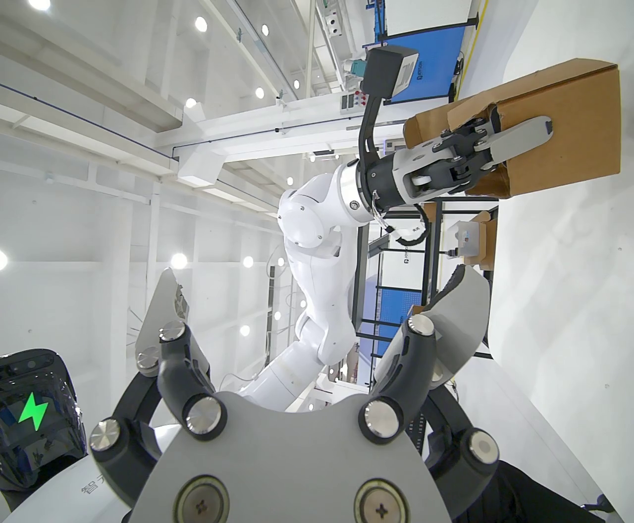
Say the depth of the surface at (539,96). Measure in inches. Its depth is about 6.4 inches.
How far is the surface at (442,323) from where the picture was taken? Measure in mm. It's about 79 millimetres away.
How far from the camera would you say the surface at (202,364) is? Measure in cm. Maybe 8.2 centimetres.
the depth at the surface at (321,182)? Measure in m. Depth: 0.324 metres.
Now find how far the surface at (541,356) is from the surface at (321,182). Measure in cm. Approximately 37.9 centimetres.
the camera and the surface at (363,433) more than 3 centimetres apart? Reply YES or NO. YES
